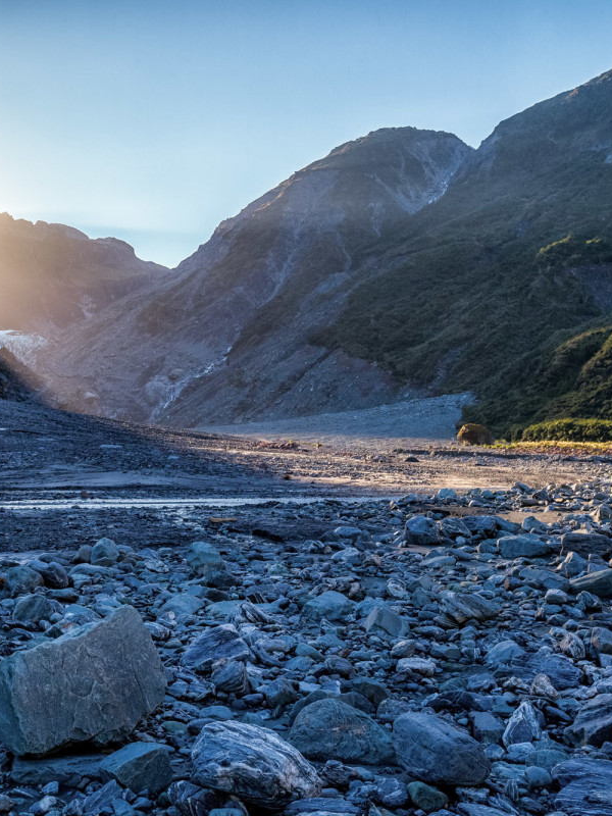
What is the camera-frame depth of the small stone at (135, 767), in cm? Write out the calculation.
Opposite edges: (99, 769), (172, 769)
Actual span across the line of sight ≈ 37.4 cm
Span in pixels = 172 - 99 = 73 px
Focal length ≈ 670 px
Distance = focal length * actual span / span in pixels = 670 * 37.4 / 73 = 343.3 cm
